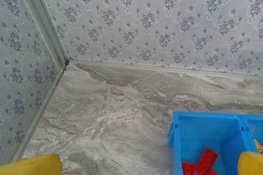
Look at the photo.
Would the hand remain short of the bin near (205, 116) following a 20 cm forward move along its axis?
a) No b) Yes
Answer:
b)
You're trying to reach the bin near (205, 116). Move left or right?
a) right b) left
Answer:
a)
